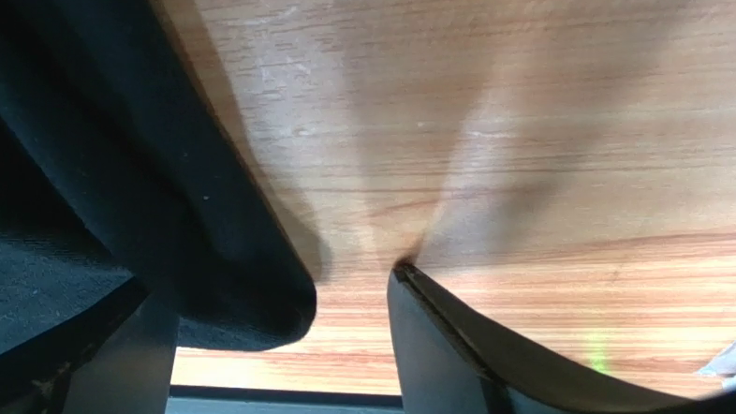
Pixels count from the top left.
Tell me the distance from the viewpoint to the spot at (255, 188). That's 4.5 inches.
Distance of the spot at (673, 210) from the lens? Estimated at 4.8 inches.
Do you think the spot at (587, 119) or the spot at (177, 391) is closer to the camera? The spot at (587, 119) is closer to the camera.
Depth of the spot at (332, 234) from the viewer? 5.4 inches or so.
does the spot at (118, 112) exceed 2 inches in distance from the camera yes
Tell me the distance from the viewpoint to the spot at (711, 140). The depth is 4.0 inches.
